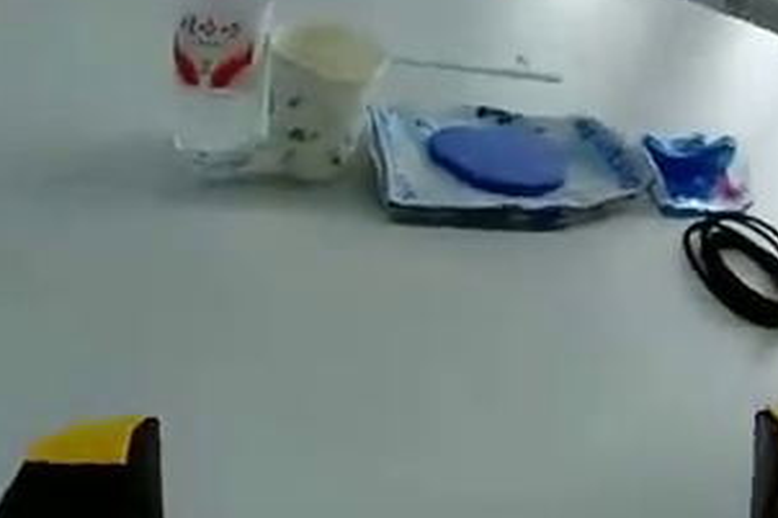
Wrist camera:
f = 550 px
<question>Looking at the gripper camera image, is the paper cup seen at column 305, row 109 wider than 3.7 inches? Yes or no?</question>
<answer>no</answer>
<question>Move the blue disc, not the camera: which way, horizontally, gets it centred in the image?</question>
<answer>left</answer>
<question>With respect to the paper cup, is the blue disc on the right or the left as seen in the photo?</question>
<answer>right</answer>
